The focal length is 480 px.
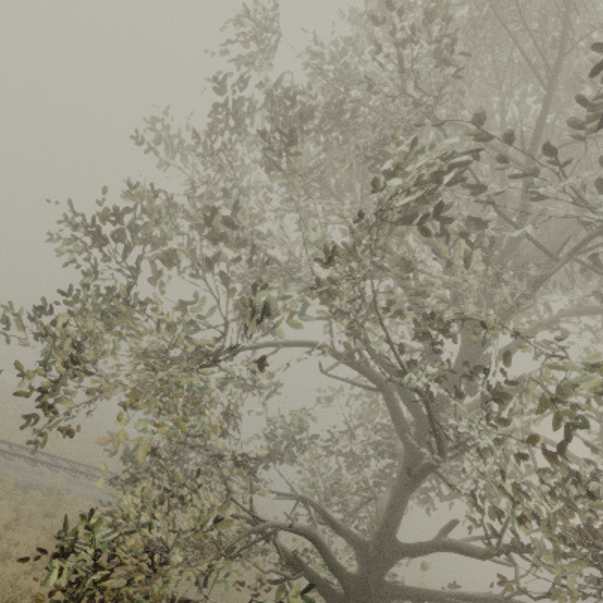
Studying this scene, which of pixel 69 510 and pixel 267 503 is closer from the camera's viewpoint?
pixel 69 510

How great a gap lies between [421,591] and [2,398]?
108ft

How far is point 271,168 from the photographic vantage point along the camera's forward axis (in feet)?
23.8

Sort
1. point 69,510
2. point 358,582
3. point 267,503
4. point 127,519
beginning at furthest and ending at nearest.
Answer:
point 267,503 → point 69,510 → point 358,582 → point 127,519

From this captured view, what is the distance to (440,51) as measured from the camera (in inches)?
270

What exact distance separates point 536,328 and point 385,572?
216 inches

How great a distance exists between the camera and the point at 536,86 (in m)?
10.8

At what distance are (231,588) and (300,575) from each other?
8.92m

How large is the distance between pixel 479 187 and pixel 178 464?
9685 millimetres

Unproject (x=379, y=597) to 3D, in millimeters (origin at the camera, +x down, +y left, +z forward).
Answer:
(5508, -1404, 8627)

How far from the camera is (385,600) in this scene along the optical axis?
8.61 m

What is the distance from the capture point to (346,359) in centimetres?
817

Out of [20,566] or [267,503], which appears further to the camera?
[267,503]

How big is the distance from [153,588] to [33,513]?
11.4 metres

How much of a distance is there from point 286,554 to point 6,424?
22293 mm

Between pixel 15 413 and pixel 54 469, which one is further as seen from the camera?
pixel 15 413

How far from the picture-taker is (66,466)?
20.0 m

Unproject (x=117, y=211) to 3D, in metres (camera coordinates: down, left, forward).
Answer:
(-1.32, 2.79, 7.03)

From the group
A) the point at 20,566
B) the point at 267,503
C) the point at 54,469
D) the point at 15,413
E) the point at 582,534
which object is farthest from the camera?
the point at 267,503

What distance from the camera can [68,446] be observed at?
2659 cm

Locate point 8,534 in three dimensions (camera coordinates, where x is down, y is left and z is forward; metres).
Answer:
(6.20, 7.77, 11.14)

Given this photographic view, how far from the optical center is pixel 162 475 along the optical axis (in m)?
11.1

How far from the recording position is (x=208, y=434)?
22.9ft
